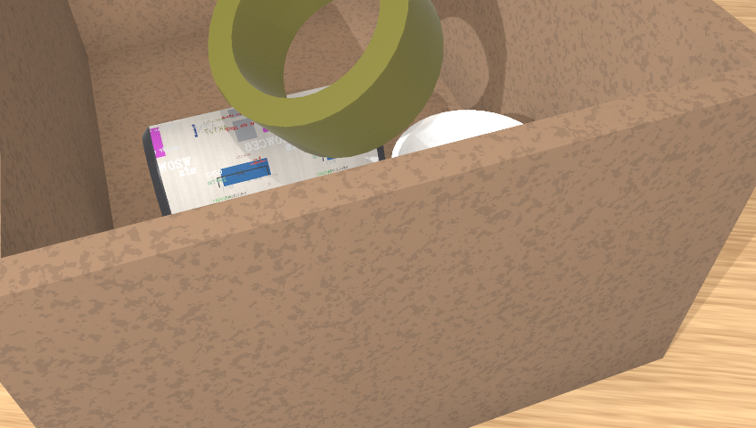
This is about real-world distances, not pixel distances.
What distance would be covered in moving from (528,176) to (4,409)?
0.276 meters

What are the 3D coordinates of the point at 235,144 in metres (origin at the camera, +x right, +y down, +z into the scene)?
(-0.073, -0.036, 0.366)

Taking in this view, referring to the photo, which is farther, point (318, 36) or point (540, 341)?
point (318, 36)

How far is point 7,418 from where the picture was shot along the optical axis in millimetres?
335

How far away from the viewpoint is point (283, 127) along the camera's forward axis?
0.314m

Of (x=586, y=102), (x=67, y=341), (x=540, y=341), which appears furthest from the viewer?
(x=586, y=102)

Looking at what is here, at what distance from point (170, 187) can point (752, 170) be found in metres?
0.260

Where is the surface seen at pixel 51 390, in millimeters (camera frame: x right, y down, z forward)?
(-94, 51, 204)

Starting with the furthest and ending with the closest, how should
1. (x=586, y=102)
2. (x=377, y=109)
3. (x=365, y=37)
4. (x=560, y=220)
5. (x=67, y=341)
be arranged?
1. (x=365, y=37)
2. (x=586, y=102)
3. (x=377, y=109)
4. (x=560, y=220)
5. (x=67, y=341)

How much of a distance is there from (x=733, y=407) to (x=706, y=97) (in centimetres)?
18.2

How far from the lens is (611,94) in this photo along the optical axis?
0.315m

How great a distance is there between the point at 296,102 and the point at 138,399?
0.474 feet

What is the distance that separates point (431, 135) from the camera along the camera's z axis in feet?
1.202

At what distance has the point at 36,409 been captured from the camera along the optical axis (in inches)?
8.19

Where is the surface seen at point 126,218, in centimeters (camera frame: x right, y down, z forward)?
(-14.8, 0.2, 41.7)

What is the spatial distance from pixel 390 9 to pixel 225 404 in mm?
174

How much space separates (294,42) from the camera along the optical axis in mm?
539

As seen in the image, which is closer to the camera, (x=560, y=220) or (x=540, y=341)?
(x=560, y=220)

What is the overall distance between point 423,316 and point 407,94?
11.8 cm

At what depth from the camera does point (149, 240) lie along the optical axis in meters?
0.184

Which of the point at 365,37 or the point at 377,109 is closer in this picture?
the point at 377,109

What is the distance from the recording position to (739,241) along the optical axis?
1.330 ft

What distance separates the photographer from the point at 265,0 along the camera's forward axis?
0.350 metres
